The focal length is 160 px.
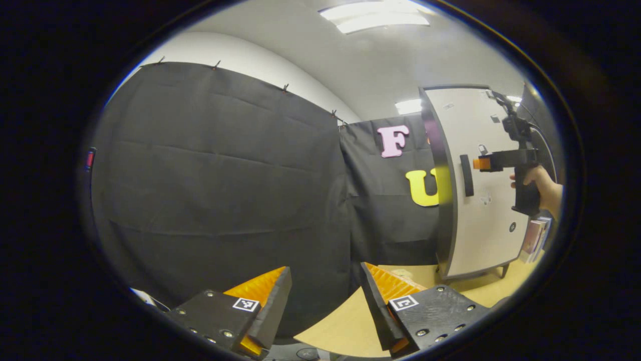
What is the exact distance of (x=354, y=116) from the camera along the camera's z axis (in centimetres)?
319.9

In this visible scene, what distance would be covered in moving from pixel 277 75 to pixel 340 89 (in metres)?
1.551

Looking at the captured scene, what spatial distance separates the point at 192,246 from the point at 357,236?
1.082 m

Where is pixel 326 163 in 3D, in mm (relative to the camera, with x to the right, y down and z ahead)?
(44, -164, 1230)

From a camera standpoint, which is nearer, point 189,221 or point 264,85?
point 189,221

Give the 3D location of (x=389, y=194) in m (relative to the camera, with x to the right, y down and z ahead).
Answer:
(0.532, 0.108, 1.156)

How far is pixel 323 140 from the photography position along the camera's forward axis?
1268 mm

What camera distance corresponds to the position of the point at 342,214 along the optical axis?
120.4 centimetres

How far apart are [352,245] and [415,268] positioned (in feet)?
1.791

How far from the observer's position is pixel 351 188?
1301 mm

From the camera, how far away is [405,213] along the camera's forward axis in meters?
1.041

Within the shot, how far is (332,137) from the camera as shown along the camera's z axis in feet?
4.541

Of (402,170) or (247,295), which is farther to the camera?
(402,170)

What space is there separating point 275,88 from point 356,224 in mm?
1320

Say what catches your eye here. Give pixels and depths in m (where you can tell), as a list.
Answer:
- black cloth wall [215, 190]: 0.570 m
- cabinet [481, 200]

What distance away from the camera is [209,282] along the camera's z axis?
0.419 m

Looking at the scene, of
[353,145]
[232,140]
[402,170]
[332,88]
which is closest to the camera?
[232,140]

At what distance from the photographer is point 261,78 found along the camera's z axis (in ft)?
3.780
